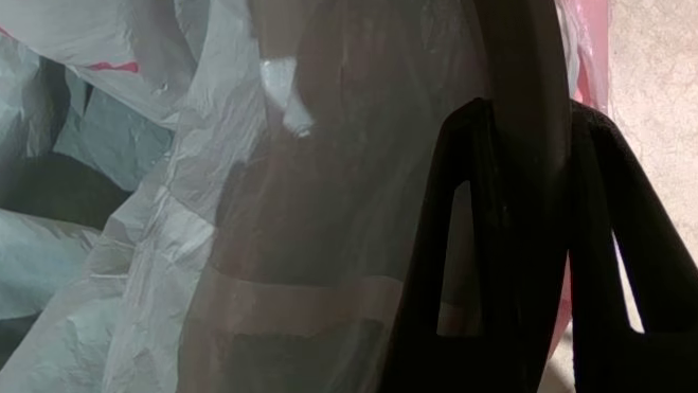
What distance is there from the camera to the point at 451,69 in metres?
0.117

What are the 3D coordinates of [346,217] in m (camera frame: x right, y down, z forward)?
(0.000, 0.004, 0.137)

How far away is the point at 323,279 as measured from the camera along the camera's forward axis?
139 mm

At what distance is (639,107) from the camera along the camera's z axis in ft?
1.213

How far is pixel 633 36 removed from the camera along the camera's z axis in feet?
1.195

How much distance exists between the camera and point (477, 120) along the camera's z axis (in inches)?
4.19

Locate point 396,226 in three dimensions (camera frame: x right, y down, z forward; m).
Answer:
(0.009, 0.005, 0.130)

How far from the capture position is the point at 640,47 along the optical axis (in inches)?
14.36

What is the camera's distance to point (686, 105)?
0.366 meters

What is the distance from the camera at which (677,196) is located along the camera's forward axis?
374 mm

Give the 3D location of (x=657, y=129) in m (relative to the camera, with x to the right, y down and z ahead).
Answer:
(0.178, -0.039, 0.370)

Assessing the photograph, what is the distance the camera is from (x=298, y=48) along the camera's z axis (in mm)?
134
